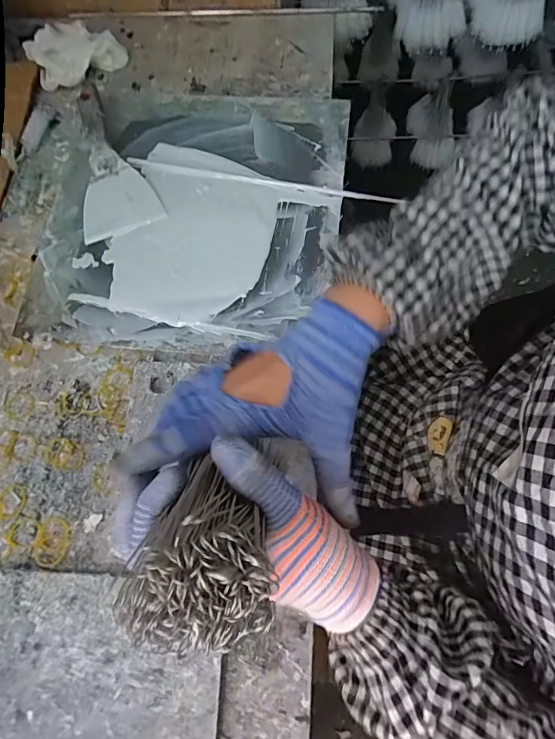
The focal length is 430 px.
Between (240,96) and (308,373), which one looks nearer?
(308,373)

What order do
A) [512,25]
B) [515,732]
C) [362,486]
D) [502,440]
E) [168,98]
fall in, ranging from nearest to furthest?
[515,732]
[502,440]
[362,486]
[168,98]
[512,25]

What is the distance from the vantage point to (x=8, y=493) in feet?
1.37

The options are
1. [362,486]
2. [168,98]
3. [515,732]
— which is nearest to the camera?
[515,732]

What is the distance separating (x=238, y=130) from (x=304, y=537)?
486 millimetres

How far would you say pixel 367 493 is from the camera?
1.591 ft

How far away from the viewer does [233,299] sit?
463mm

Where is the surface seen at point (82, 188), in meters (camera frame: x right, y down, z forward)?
(-0.231, -0.215, 0.509)

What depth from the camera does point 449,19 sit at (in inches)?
28.96

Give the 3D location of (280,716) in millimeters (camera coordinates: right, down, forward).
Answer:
(2, 289, 357)

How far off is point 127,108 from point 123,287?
0.814ft

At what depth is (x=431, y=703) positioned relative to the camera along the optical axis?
0.727 feet

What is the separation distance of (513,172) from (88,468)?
1.436ft

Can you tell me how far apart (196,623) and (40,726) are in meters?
0.31

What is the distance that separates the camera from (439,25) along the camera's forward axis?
2.417 feet

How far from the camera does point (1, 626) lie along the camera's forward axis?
1.223 ft

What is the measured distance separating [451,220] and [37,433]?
16.69 inches

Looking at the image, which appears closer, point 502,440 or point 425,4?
point 502,440

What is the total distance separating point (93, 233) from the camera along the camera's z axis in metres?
0.49

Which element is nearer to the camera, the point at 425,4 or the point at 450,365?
the point at 450,365

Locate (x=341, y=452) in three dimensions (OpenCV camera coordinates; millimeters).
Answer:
(43, 55, 285)

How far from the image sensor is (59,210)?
1.662ft

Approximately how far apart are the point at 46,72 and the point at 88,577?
600 millimetres
